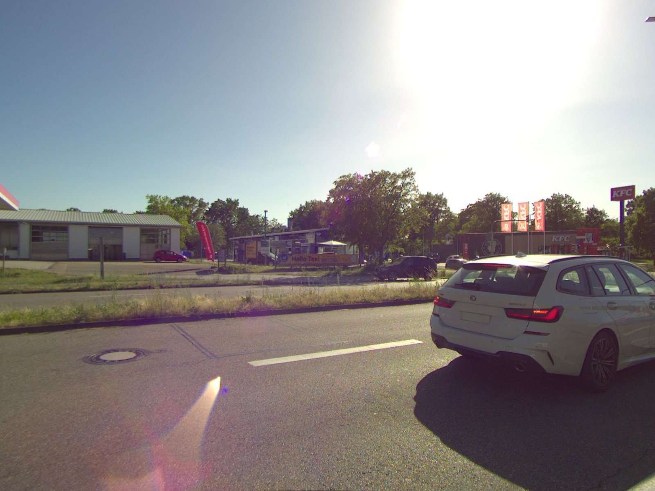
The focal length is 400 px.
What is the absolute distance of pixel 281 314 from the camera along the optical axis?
903cm

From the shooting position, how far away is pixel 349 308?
391 inches

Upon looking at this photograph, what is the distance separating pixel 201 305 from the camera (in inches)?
343

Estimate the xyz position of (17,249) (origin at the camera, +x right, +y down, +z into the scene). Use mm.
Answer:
(-35891, 418, 45191)

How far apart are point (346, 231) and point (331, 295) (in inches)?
907

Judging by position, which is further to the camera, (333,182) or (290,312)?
(333,182)

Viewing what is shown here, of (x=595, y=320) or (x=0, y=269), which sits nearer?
(x=595, y=320)

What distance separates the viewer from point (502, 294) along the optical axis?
14.5 ft

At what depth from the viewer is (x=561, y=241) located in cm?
7479

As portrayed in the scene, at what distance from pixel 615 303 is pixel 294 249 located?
123 ft

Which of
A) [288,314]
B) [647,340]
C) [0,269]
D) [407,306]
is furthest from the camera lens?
[0,269]

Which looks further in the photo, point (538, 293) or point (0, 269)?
point (0, 269)

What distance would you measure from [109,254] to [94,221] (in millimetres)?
4417

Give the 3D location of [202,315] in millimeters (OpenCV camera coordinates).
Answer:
(-2655, 1415, 8398)

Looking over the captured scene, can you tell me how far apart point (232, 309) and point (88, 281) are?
1360 cm

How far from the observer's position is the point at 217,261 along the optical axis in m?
37.2

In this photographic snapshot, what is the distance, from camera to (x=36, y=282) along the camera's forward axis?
1816 cm

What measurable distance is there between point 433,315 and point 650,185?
73826 mm

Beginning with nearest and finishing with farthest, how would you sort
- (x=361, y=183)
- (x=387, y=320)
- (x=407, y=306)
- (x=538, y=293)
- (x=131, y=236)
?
(x=538, y=293)
(x=387, y=320)
(x=407, y=306)
(x=361, y=183)
(x=131, y=236)

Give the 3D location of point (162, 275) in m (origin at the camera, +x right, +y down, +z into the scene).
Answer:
(-9.96, 1.71, 23.92)

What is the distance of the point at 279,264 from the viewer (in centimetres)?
3521

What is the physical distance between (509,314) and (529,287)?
1.15 feet

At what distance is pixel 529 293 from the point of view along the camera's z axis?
431 cm
